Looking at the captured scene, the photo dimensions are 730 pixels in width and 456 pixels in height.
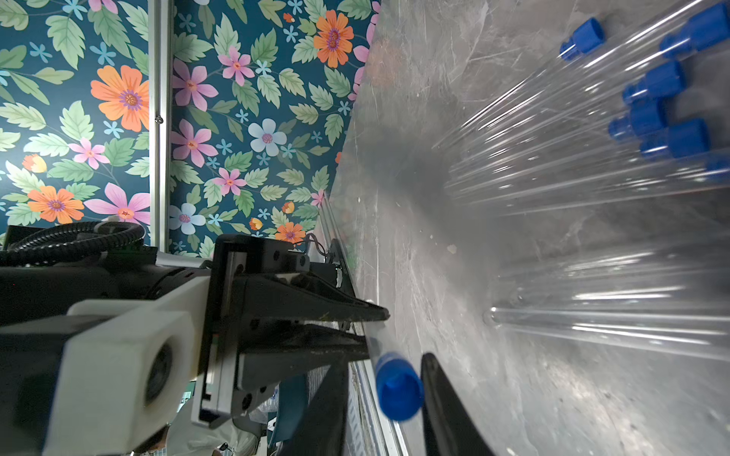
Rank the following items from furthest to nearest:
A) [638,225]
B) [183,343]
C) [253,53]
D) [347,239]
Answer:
[253,53], [347,239], [638,225], [183,343]

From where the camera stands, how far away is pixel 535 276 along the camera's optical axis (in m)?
0.175

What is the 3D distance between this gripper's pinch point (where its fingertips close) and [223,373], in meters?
0.105

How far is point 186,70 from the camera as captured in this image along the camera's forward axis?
54.9 cm

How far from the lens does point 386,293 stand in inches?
13.81

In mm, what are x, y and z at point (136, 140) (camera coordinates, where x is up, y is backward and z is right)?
(172, -574, -542)

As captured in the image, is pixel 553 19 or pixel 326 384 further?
pixel 553 19

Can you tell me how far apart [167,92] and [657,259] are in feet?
2.487

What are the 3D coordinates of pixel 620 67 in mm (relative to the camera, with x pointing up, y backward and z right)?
(84, -148, 141)

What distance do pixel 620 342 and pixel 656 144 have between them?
9.6 cm

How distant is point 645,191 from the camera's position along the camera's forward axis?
0.131 m

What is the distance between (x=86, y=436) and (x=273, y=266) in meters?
0.111

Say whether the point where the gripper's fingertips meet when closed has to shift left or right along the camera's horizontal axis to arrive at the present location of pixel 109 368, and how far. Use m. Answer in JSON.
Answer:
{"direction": "left", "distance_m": 0.079}

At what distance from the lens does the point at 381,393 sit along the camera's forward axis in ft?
0.271

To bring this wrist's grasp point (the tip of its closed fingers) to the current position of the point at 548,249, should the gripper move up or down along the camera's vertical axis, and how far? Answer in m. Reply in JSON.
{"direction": "up", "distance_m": 0.034}

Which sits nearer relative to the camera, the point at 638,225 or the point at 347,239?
the point at 638,225

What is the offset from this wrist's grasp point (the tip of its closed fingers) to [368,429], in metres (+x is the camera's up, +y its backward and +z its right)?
(-0.207, -0.246, -0.012)

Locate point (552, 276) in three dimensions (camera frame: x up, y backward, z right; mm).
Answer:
(-33, -166, 113)

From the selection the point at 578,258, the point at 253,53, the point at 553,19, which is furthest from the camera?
the point at 253,53

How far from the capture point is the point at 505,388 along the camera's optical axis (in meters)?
0.183

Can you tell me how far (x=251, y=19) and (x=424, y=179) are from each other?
0.524 meters

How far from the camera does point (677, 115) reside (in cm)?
12.6

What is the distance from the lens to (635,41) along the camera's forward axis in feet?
0.472

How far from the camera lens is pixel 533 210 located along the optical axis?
0.601 ft

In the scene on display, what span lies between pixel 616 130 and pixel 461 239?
128 millimetres

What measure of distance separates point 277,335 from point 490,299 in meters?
0.159

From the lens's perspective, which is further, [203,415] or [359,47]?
[359,47]
